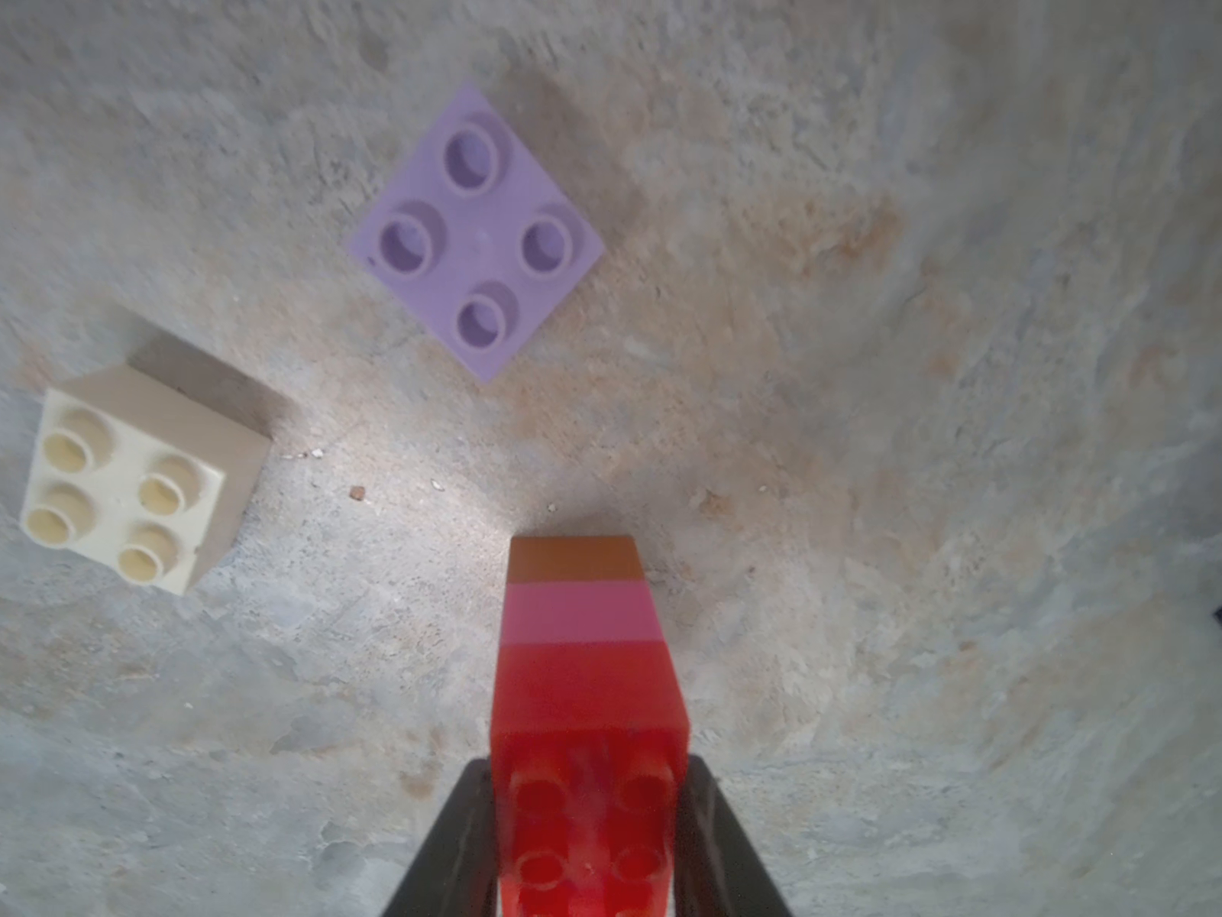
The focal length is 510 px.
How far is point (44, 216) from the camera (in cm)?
9.8
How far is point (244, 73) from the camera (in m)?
0.091
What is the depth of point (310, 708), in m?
0.147
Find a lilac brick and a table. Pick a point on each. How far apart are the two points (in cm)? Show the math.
Lilac brick: at (476, 230), depth: about 8.6 cm
Table: at (979, 317), depth: about 11.5 cm
Offset across the image: about 10.7 cm
Depth offset = 11.5 - 8.6 = 2.9 cm
Distance = sqrt(offset across the image^2 + depth offset^2) = sqrt(10.7^2 + 2.9^2) = 11.1 cm
